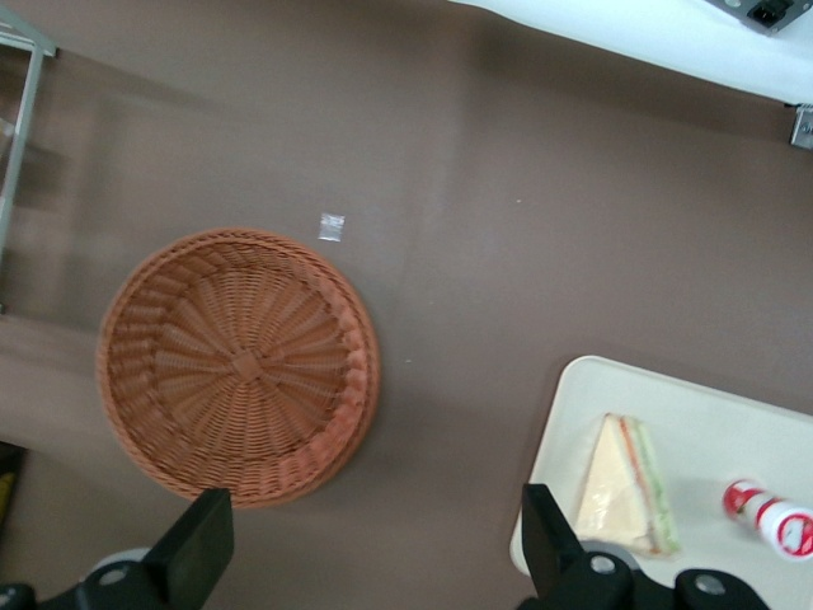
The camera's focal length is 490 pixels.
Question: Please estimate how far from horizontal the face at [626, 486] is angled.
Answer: around 12 degrees

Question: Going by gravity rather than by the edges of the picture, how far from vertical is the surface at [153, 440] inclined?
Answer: around 31 degrees

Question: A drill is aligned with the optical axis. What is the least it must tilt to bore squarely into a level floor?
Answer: around 1 degree

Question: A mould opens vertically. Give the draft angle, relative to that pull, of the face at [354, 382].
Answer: around 37 degrees

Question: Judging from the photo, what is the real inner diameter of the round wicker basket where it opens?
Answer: around 27.6 cm

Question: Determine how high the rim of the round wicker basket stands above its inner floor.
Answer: around 4.5 cm

